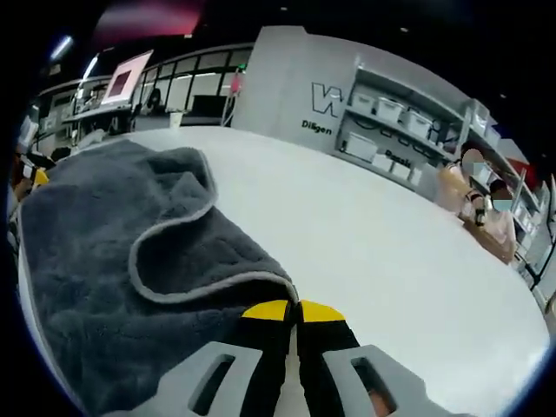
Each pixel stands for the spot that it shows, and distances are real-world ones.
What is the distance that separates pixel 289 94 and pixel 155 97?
8.025ft

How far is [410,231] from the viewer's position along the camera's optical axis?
31.6 centimetres

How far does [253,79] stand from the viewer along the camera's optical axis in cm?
229.8

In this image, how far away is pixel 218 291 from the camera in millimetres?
112

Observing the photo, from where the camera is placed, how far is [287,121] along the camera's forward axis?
256.0 cm

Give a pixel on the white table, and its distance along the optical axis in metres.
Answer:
[373,243], 0.233 metres

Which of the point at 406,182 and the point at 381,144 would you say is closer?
the point at 406,182

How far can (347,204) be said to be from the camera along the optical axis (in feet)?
1.12

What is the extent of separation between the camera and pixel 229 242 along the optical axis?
0.15 metres

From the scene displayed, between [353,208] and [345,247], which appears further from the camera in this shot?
[353,208]

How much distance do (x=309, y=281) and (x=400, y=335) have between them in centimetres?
9.7

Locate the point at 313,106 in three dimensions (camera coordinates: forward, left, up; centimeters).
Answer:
(238.1, -37.0, 163.6)

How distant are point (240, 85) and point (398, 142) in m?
2.58

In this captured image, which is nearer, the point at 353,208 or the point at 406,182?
the point at 353,208

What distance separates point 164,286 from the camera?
10.8 cm

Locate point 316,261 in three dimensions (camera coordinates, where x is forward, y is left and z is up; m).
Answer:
(0.173, -0.027, -0.044)

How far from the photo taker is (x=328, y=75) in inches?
82.83

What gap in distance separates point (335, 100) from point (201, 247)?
9.277ft
